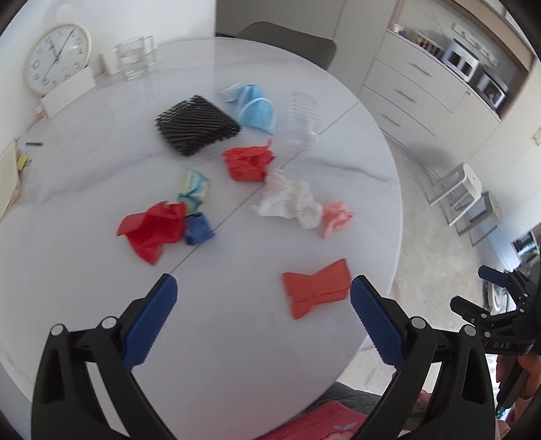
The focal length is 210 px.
Depth-wise, of the spot at (387, 319) and the spot at (208, 251), the nearer is the spot at (387, 319).
From where the picture was taken, the spot at (375, 337) is about 7.8 cm away.
Seen from the camera, the spot at (311, 343) lies at a depth of 22.1 cm.
In the comparison between the spot at (282, 331) and the spot at (380, 379), the closer to the camera is the spot at (282, 331).
The distance from the spot at (221, 379) to the spot at (387, 319) is 20.7 cm.
